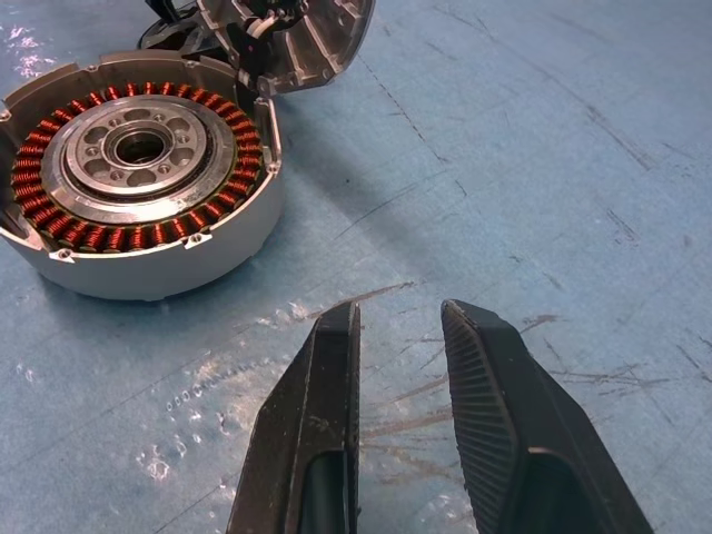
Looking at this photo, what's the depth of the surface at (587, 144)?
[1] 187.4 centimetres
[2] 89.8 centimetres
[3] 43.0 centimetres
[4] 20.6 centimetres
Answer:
4
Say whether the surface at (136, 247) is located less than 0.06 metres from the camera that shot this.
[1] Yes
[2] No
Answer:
2
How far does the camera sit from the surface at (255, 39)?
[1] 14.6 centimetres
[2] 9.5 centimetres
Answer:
1
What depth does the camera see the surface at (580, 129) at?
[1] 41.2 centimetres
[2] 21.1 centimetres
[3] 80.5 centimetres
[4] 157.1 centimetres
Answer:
2
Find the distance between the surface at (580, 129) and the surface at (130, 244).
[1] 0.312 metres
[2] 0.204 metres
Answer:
2
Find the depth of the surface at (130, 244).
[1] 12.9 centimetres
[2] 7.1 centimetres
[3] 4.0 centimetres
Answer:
1
